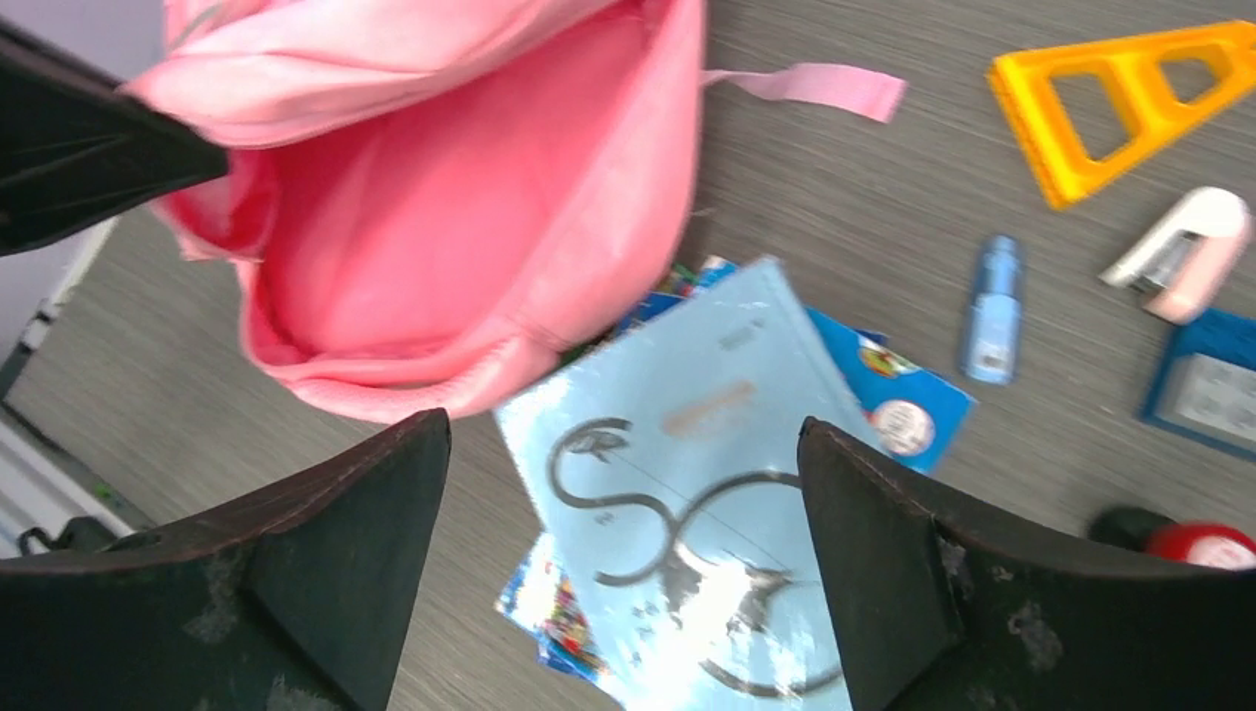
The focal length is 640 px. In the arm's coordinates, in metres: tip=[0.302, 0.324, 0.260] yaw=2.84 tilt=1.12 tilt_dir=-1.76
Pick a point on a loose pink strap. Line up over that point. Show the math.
Loose pink strap: at (807, 88)
Spot straight below the gripper: (694, 464)
Offset right in the picture ≈ 0.065 m
Offset up in the picture ≈ 0.244 m
Picture right, in the arm's axes = (cos(yaw), sin(yaw)) = (cos(2.84), sin(2.84)) = (-0.955, 0.297)
Picture up, in the arm's axes = (-sin(yaw), cos(yaw)) = (-0.297, -0.955)
Move = offset right × picture right + offset up × picture up = 0.065 × (-0.955, 0.297) + 0.244 × (-0.297, -0.955) = (-0.135, -0.214) m
Goal = tip + move = (0.302, 0.324) + (-0.135, -0.214) = (0.167, 0.110) m
Length of the move = √((-0.135)² + (-0.214)²) = 0.253 m
Lined up to begin with (within 0.02 m)? 0.253 ≥ 0.02, so no
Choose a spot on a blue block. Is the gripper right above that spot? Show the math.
Blue block: at (1206, 388)
Spot straight below the gripper: (694, 464)
Offset right in the picture ≈ 0.238 m
Offset up in the picture ≈ 0.037 m
Picture right, in the arm's axes = (cos(yaw), sin(yaw)) = (cos(2.84), sin(2.84)) = (-0.955, 0.297)
Picture up, in the arm's axes = (-sin(yaw), cos(yaw)) = (-0.297, -0.955)
Move = offset right × picture right + offset up × picture up = 0.238 × (-0.955, 0.297) + 0.037 × (-0.297, -0.955) = (-0.238, 0.035) m
Goal = tip + move = (0.302, 0.324) + (-0.238, 0.035) = (0.064, 0.359) m
Length of the move = √((-0.238)² + 0.035²) = 0.241 m
Lined up (within 0.02 m)? 0.241 ≥ 0.02, so no
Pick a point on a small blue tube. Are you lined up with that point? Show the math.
Small blue tube: at (997, 310)
Spot straight below the gripper: (694, 464)
Offset right in the picture ≈ 0.158 m
Offset up in the picture ≈ 0.088 m
Picture right, in the arm's axes = (cos(yaw), sin(yaw)) = (cos(2.84), sin(2.84)) = (-0.955, 0.297)
Picture up, in the arm's axes = (-sin(yaw), cos(yaw)) = (-0.297, -0.955)
Move = offset right × picture right + offset up × picture up = 0.158 × (-0.955, 0.297) + 0.088 × (-0.297, -0.955) = (-0.177, -0.037) m
Goal = tip + move = (0.302, 0.324) + (-0.177, -0.037) = (0.125, 0.287) m
Length of the move = √((-0.177)² + (-0.037)²) = 0.181 m
Lined up (within 0.02 m)? 0.181 ≥ 0.02, so no
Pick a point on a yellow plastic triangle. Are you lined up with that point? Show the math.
Yellow plastic triangle: at (1127, 89)
Spot straight below the gripper: (694, 464)
Offset right in the picture ≈ 0.238 m
Offset up in the picture ≈ 0.211 m
Picture right, in the arm's axes = (cos(yaw), sin(yaw)) = (cos(2.84), sin(2.84)) = (-0.955, 0.297)
Picture up, in the arm's axes = (-sin(yaw), cos(yaw)) = (-0.297, -0.955)
Move = offset right × picture right + offset up × picture up = 0.238 × (-0.955, 0.297) + 0.211 × (-0.297, -0.955) = (-0.290, -0.131) m
Goal = tip + move = (0.302, 0.324) + (-0.290, -0.131) = (0.012, 0.193) m
Length of the move = √((-0.290)² + (-0.131)²) = 0.318 m
Lined up (within 0.02 m)? 0.318 ≥ 0.02, so no
